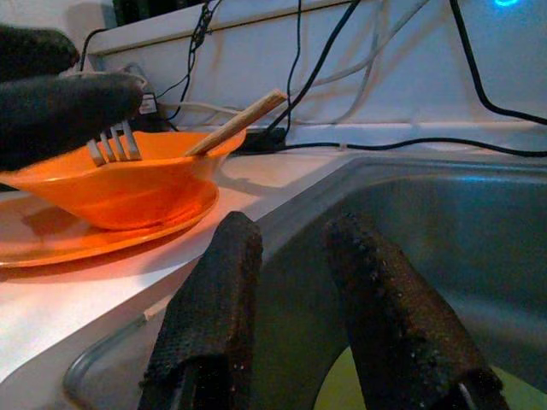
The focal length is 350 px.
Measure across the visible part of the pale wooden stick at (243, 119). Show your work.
True size: about 7.7 cm
Endpoints: (191, 155), (282, 93)
Size in the image = sqrt((282 - 191)^2 + (155 - 93)^2) = 110 px
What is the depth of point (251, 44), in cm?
53.5
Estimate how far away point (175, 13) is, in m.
0.577
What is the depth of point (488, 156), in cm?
39.9
